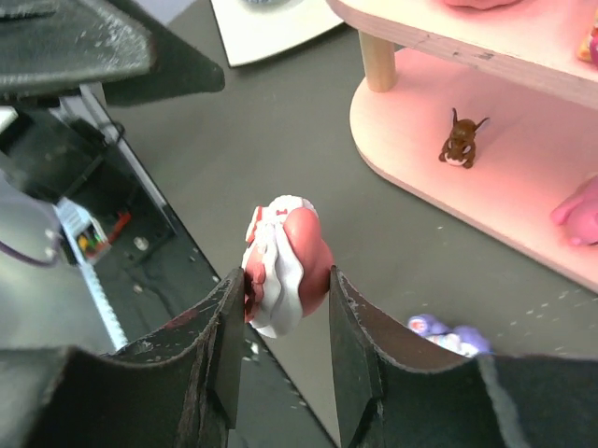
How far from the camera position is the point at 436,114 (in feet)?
1.151

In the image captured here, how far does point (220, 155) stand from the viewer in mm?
449

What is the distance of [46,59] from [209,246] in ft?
0.939

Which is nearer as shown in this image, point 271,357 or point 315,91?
point 271,357

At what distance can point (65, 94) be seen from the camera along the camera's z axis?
20.1 centimetres

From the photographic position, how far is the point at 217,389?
0.264 feet

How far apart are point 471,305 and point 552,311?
5.9cm

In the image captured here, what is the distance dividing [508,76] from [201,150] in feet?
1.203

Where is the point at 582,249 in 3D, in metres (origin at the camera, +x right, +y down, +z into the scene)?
(0.211, 0.017, 0.269)

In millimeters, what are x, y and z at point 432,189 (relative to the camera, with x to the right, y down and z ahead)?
(118, -34, 324)

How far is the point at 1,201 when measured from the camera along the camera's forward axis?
53.7 centimetres

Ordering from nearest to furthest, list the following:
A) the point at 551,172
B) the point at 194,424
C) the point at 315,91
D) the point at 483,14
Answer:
the point at 194,424
the point at 483,14
the point at 551,172
the point at 315,91

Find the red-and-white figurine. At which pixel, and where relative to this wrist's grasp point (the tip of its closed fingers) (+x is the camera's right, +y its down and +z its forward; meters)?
(283,264), offset (-0.002, -0.006, -0.015)

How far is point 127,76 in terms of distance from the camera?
0.130 metres

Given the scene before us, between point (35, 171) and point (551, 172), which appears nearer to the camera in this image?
point (551, 172)

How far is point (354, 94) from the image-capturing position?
42.5cm

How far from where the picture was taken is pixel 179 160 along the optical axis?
1.532 ft

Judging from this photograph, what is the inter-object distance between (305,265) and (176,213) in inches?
13.17
